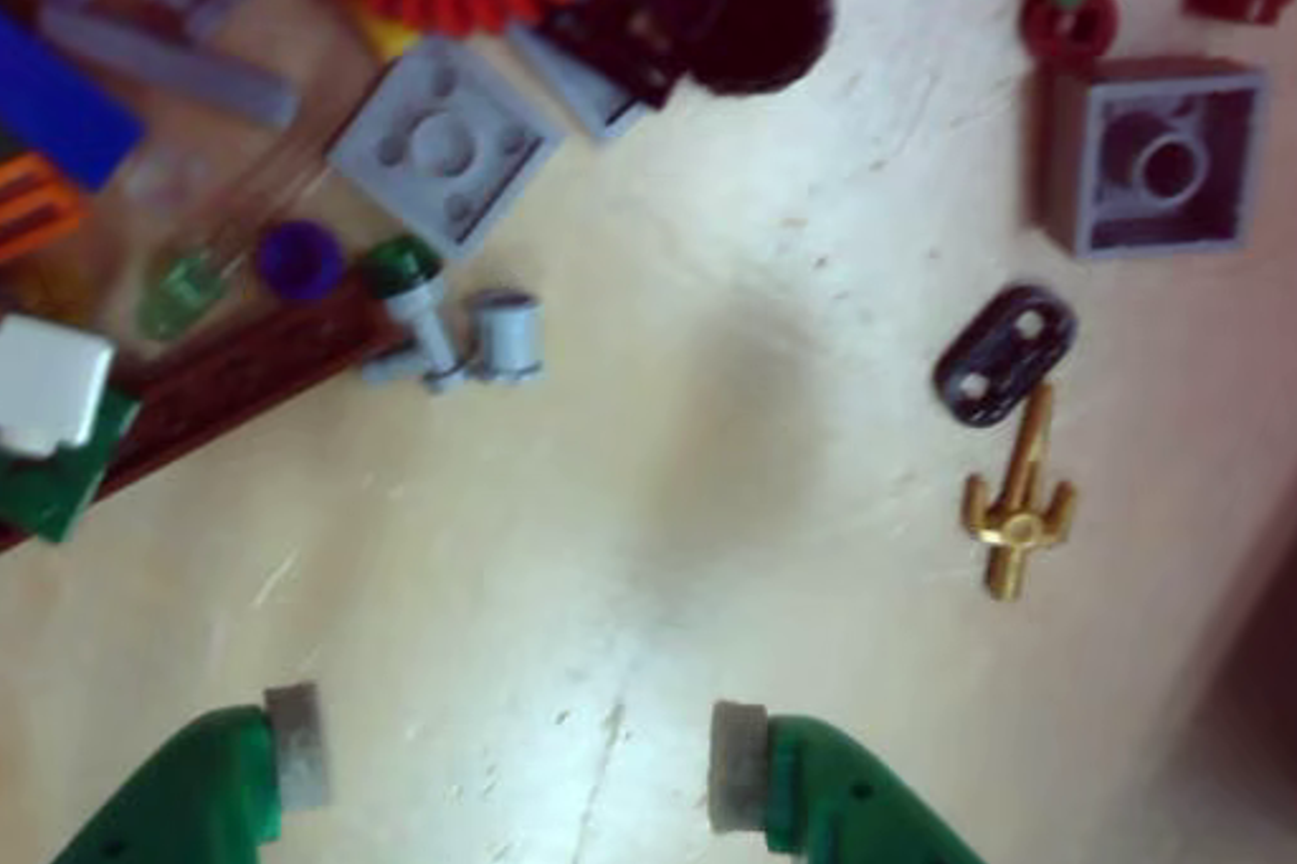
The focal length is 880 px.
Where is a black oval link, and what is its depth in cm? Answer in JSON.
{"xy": [1004, 355], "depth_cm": 15.5}
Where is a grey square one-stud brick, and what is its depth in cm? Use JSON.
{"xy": [1153, 150], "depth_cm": 13.7}
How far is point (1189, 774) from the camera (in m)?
0.19
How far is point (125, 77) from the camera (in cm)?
13.1
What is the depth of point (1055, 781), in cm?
18.6
